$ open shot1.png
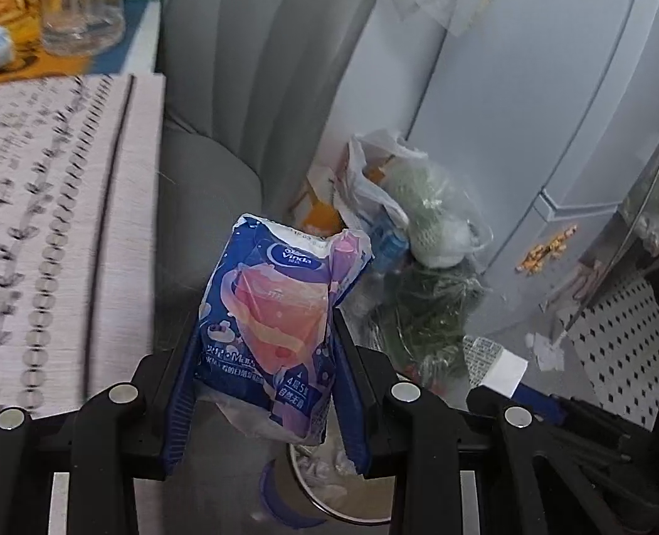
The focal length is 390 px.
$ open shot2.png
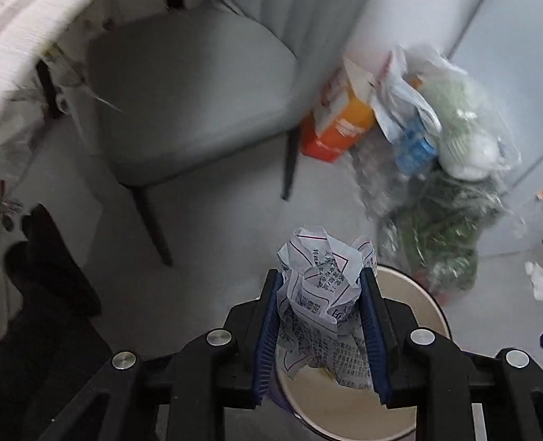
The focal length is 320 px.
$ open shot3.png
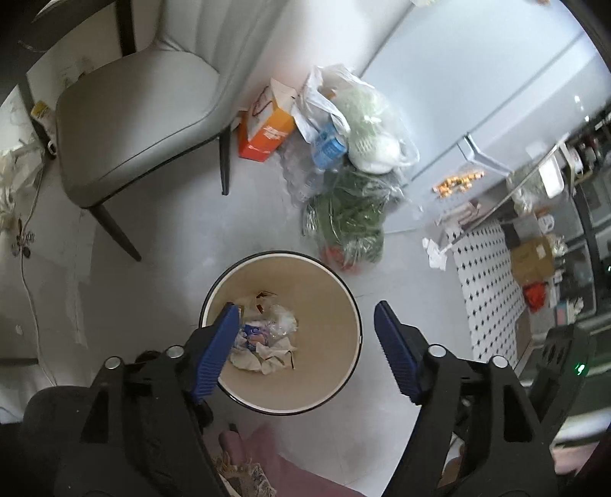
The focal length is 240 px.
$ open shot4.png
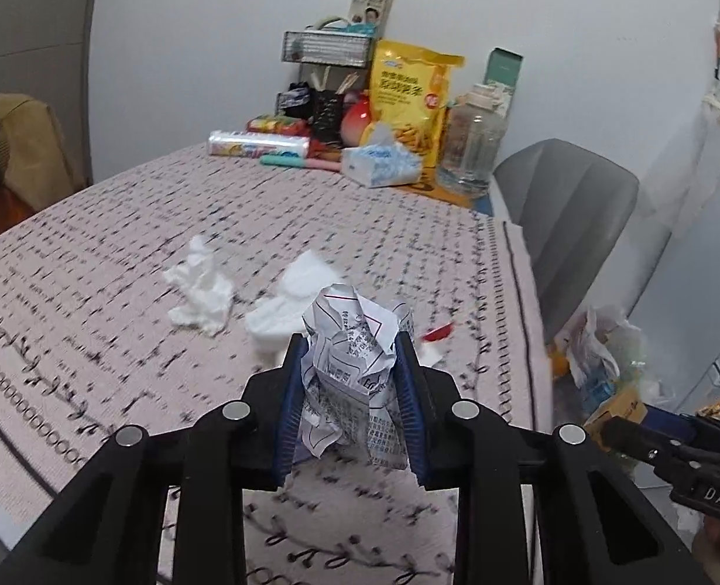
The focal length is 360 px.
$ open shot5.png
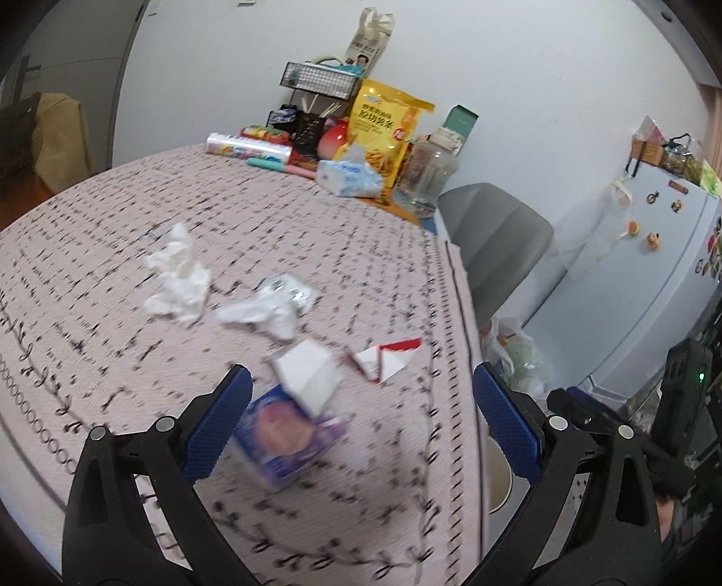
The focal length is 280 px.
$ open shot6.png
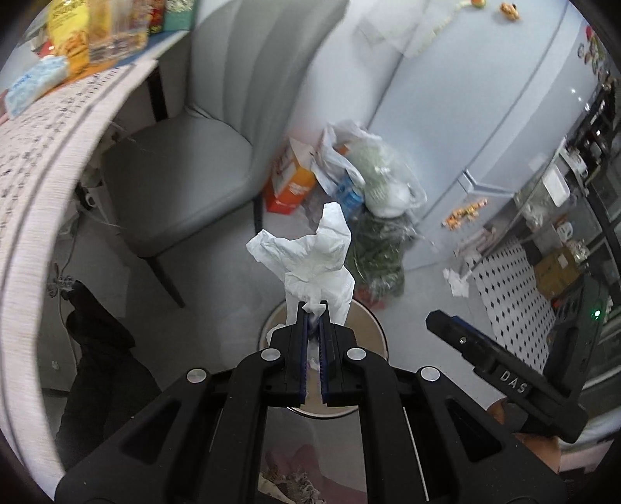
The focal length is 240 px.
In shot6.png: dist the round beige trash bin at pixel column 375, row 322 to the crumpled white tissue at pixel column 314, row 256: 36.2 centimeters
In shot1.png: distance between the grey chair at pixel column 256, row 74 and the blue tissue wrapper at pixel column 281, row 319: 68.2 centimeters
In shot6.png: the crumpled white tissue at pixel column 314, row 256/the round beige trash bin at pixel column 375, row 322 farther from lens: The round beige trash bin
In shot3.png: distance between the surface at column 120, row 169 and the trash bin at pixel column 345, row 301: 43.3 centimeters
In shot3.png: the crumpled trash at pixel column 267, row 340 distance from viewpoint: 48.9 centimeters
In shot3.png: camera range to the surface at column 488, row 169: 54.8 centimeters
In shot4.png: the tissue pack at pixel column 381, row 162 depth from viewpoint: 60.0 centimeters
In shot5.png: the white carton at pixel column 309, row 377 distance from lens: 16.3 centimeters
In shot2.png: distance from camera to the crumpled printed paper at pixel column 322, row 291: 11.6 centimeters
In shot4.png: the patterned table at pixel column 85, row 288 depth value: 28.2 centimeters
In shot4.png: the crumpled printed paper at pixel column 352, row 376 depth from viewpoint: 10.9 centimeters
